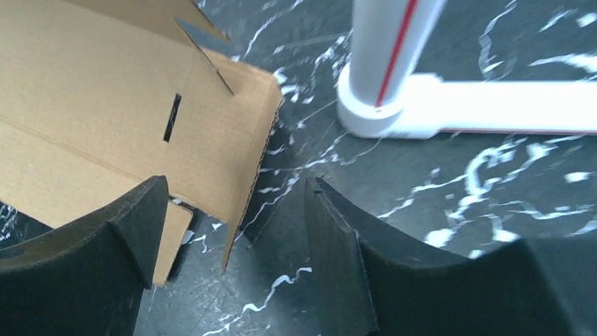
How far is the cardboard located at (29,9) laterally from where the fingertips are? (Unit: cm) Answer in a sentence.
Lining my fingers up with the cardboard located at (29,9) takes a sideways move of 13.1cm to the left.
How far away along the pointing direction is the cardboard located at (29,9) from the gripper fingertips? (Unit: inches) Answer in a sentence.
The fingertips would come level with the cardboard located at (29,9) after a forward move of 5.3in.
